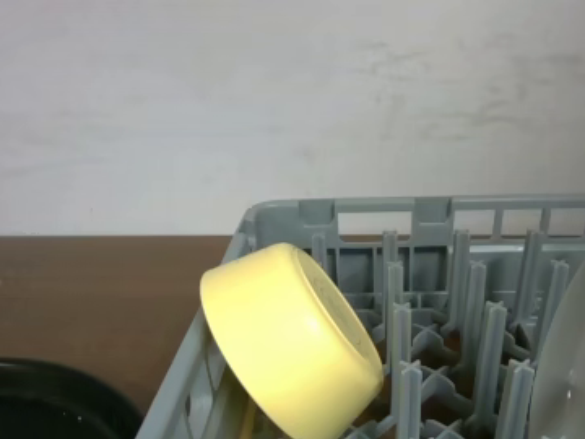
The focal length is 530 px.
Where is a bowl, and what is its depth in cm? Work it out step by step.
Pixel: (291, 340)
Endpoints: (240, 261), (349, 425)
Span in the image = sqrt((349 - 240)^2 + (425 - 261)^2) = 197 px
True span ≈ 9.8 cm
Distance from the camera = focal length * true span / span in the image = 530 * 9.8 / 197 = 26.4 cm
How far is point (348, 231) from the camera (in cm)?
46.1
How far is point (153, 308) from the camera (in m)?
0.50
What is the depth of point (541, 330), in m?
0.39
